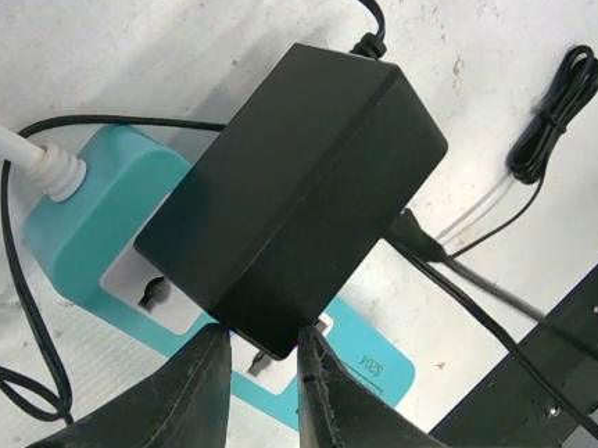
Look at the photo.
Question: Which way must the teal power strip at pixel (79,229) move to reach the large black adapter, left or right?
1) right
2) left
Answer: 1)

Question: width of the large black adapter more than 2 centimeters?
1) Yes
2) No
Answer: 1)

